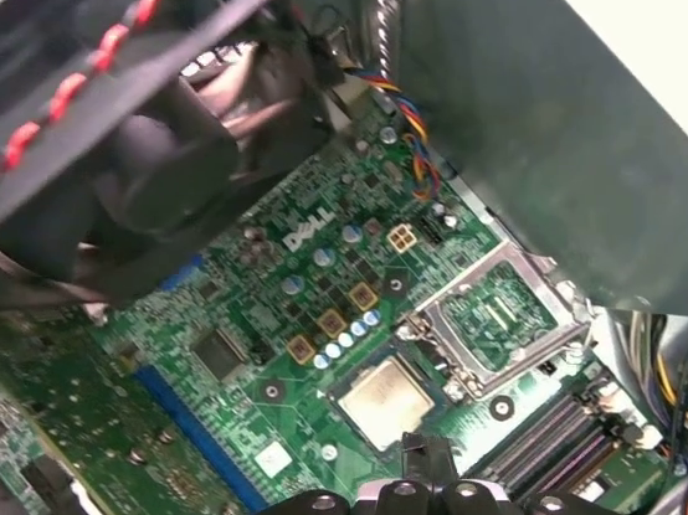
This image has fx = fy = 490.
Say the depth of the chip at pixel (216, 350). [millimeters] 226 millimeters
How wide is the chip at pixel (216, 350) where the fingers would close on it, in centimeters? 2.2 centimeters
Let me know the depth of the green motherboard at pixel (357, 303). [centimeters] 22.8 centimeters
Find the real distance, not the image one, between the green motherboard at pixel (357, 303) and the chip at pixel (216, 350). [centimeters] 6.8 centimeters
